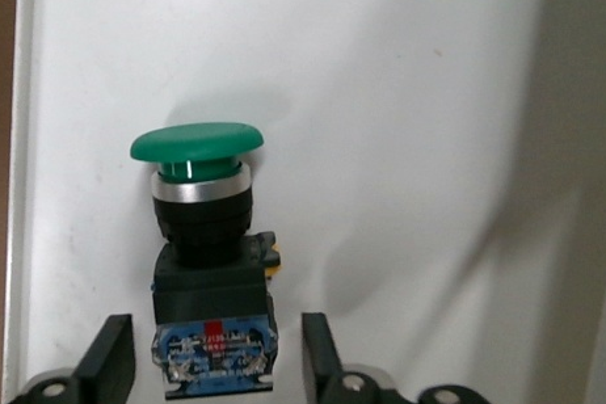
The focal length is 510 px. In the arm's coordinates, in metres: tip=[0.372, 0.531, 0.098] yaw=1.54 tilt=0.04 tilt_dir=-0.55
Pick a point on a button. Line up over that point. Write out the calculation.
Button: pixel (205, 255)
Where the gripper would land: (218, 323)
Offset right in the picture ~ -0.005 m
Offset up in the picture ~ 0.022 m
Picture right, in the arm's axes = (cos(yaw), sin(yaw)) = (cos(1.54), sin(1.54)) = (0.031, 1.000)
Picture up, in the arm's axes = (-sin(yaw), cos(yaw)) = (-1.000, 0.031)
Move = offset right * picture right + offset up * picture up = -0.005 * (0.031, 1.000) + 0.022 * (-1.000, 0.031) = (-0.022, -0.004) m
New position = tip + move = (0.372, 0.531) + (-0.022, -0.004) = (0.350, 0.527) m
Length of the move = sqrt((-0.022)**2 + (-0.004)**2) = 0.022 m
Lined up already (within 0.02 m)? 0.022 >= 0.02, so no
